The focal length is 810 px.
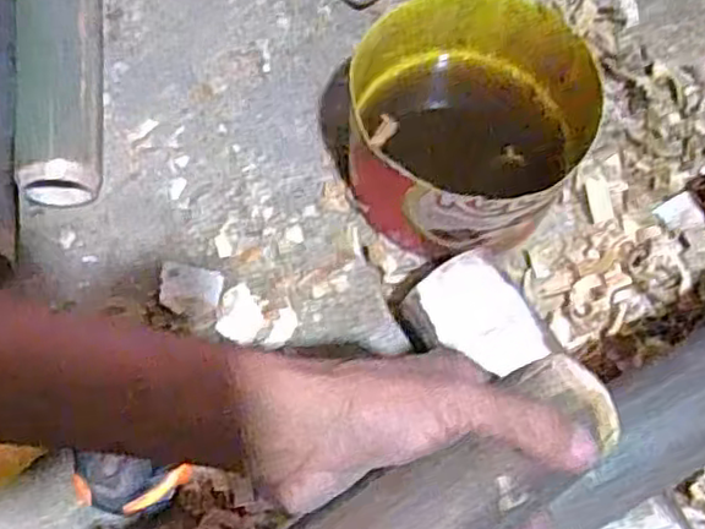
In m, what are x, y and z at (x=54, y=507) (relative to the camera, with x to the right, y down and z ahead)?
(-0.181, 0.148, 0.490)

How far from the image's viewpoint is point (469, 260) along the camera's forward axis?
482 mm

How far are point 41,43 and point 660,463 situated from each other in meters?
0.46

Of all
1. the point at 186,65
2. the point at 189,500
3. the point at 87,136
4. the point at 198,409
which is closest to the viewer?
the point at 198,409

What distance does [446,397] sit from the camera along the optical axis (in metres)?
0.29

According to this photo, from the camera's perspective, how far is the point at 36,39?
0.55 meters

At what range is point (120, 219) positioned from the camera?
566 millimetres

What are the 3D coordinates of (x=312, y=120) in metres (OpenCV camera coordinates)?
(-0.029, -0.105, 0.592)

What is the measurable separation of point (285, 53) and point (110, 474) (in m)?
0.33

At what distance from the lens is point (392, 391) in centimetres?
29.2

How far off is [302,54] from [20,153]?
21.8 cm

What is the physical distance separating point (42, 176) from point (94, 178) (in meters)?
0.03

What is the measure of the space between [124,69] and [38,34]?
0.270ft

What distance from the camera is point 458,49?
1.850 ft

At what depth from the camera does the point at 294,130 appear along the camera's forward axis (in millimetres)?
589

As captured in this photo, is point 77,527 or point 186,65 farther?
point 186,65

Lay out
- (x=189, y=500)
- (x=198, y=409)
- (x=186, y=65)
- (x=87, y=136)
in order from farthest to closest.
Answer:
(x=186, y=65) > (x=87, y=136) > (x=189, y=500) > (x=198, y=409)

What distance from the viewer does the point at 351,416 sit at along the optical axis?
28.8cm

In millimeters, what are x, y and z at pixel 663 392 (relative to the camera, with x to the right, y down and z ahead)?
(154, 63, 405)

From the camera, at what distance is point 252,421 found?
0.947ft

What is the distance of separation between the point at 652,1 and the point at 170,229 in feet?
1.30

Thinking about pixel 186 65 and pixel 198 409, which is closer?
pixel 198 409

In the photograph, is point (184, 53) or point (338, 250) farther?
point (184, 53)
